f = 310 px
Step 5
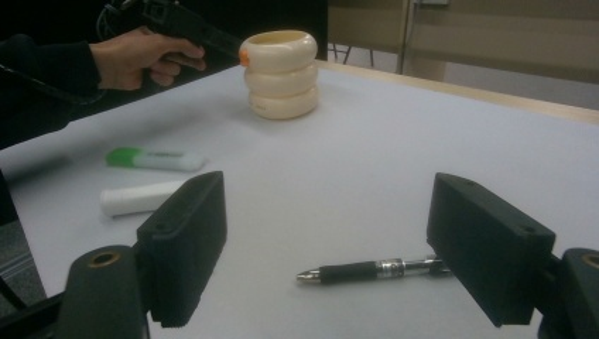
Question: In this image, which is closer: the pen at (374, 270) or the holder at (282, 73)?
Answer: pen

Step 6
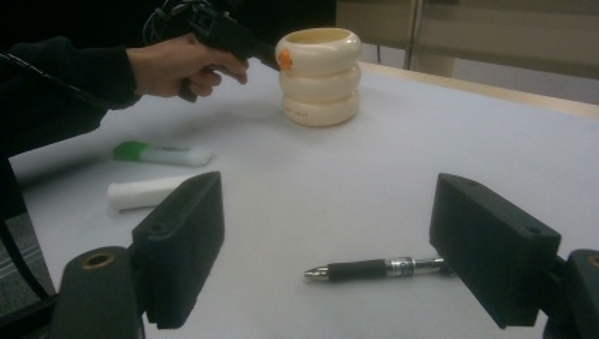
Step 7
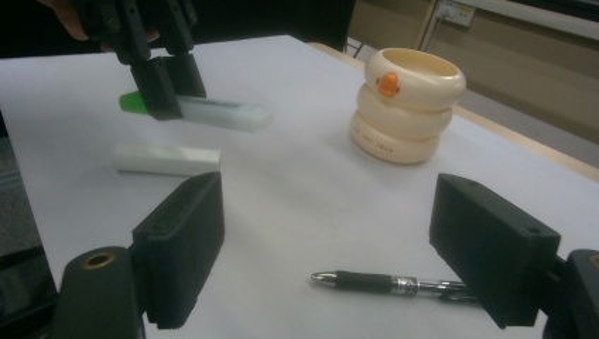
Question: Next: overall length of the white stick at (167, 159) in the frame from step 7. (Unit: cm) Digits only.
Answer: 8.9

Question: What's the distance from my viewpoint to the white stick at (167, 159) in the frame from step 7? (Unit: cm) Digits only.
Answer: 26.3

